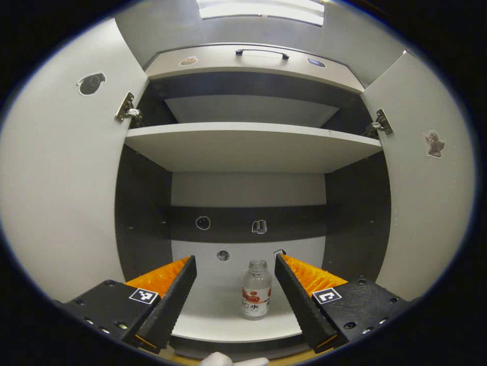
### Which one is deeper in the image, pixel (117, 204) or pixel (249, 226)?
pixel (249, 226)

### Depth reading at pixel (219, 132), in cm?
22

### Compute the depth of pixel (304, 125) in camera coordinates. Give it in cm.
46

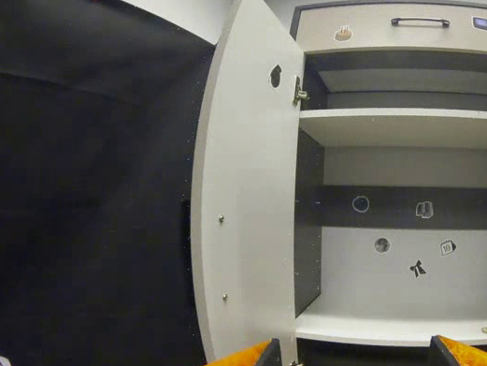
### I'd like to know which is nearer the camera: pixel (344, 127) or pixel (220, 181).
pixel (220, 181)

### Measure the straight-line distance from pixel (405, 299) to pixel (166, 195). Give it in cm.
80

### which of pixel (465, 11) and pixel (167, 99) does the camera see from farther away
pixel (167, 99)

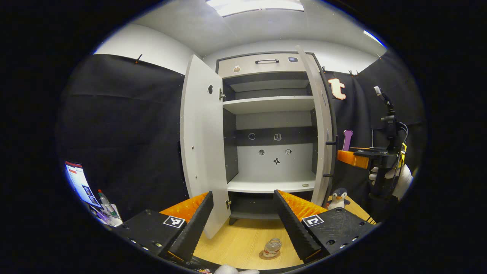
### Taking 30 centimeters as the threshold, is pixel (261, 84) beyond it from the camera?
Yes

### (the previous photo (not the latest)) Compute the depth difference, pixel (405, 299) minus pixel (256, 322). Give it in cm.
24

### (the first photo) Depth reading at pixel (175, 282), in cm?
9

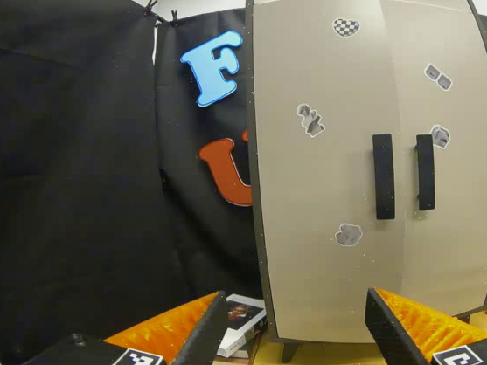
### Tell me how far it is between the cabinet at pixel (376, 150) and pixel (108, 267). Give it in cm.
83

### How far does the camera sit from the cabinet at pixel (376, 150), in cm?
38

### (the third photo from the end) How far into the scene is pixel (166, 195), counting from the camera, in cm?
99

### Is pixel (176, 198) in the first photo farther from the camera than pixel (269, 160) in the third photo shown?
No

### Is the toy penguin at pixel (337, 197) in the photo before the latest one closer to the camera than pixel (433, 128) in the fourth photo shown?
No

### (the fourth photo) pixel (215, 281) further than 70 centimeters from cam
Yes

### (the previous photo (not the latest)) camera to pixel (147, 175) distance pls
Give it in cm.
62

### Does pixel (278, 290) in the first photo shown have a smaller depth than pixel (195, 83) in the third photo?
No

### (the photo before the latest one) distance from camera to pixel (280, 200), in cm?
12

